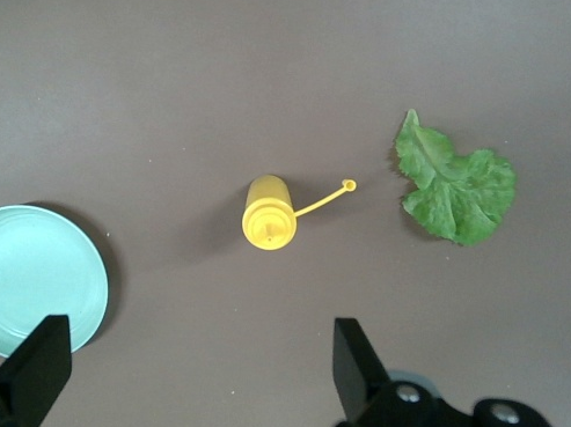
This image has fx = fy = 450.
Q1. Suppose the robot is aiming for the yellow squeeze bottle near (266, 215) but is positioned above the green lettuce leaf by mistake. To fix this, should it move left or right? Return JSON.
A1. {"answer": "left"}

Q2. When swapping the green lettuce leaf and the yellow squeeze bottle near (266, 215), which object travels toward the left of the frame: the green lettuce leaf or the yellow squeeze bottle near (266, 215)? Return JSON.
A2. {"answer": "the green lettuce leaf"}

